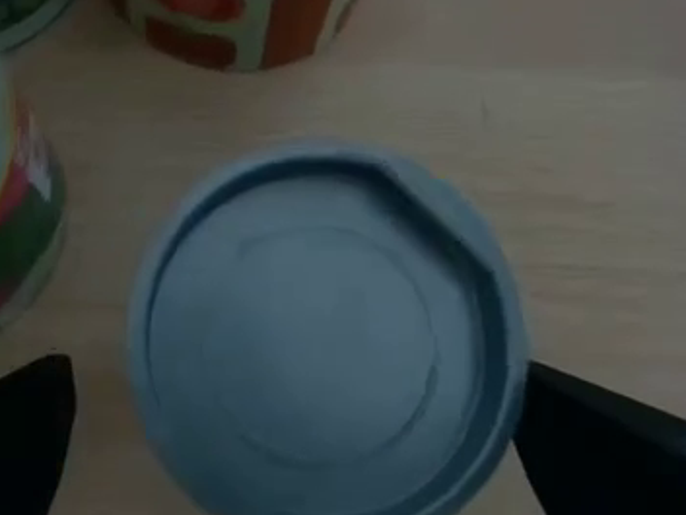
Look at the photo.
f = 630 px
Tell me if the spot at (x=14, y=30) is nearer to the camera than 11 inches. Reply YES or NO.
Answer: YES.
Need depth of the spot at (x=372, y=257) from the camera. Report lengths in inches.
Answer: About 4.2 inches.
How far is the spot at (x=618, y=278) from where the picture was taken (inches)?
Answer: About 6.0 inches.
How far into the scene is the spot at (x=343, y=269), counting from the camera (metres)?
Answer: About 0.106 metres.
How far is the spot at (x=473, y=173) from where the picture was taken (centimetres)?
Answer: About 14.9 centimetres.
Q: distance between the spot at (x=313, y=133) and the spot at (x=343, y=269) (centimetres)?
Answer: About 4.7 centimetres.
